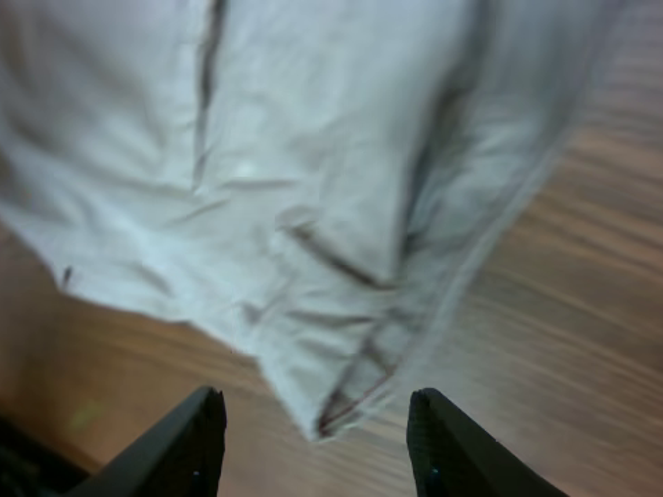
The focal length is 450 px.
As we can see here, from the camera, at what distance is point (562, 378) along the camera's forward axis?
21.3 cm

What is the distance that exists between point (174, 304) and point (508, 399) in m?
0.196

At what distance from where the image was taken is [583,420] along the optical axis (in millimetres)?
215

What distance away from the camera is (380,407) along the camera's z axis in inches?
9.90

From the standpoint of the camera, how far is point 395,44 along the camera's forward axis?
0.191 m

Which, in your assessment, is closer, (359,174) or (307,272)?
(359,174)

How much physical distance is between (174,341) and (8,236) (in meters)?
0.157

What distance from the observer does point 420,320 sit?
0.229m

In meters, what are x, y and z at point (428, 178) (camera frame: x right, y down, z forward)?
(0.044, -0.032, 0.205)

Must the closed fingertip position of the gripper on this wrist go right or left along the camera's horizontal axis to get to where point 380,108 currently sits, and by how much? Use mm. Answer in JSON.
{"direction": "right", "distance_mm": 25}

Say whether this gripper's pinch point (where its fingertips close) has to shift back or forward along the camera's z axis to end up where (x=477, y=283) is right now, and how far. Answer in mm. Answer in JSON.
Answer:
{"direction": "forward", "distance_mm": 119}

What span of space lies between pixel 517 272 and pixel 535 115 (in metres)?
0.069

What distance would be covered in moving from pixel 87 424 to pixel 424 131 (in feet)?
1.135

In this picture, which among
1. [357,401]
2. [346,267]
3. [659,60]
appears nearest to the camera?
[659,60]

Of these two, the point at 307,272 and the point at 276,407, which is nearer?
the point at 307,272

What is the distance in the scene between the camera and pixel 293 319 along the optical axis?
24.5cm

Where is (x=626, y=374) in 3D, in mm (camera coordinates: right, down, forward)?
(131, 56, 202)

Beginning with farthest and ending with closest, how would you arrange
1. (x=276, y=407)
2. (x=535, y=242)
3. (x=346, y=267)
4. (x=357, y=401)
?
(x=276, y=407) > (x=357, y=401) > (x=346, y=267) > (x=535, y=242)

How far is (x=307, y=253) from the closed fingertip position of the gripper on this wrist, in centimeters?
14.1

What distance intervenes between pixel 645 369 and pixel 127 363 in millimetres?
309

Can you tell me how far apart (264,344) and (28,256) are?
204 mm

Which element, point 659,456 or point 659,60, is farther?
point 659,456

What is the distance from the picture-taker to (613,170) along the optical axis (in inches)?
7.16

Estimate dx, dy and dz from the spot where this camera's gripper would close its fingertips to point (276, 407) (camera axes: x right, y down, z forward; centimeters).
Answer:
(-3.0, 6.5, 18.3)

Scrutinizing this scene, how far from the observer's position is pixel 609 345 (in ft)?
0.660

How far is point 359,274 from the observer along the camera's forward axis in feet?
0.744

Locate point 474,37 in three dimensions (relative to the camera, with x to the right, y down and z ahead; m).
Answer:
(0.058, -0.086, 0.184)
